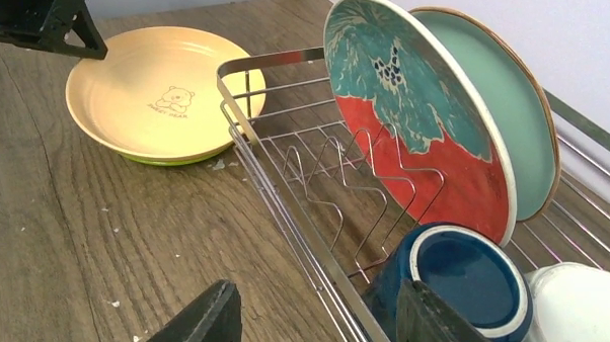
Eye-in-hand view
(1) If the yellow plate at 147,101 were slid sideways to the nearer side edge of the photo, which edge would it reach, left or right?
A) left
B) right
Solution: A) left
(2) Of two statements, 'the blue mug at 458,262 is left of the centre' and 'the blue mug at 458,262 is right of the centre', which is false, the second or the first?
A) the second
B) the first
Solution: B) the first
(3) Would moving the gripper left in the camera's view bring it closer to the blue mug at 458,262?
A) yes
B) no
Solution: B) no
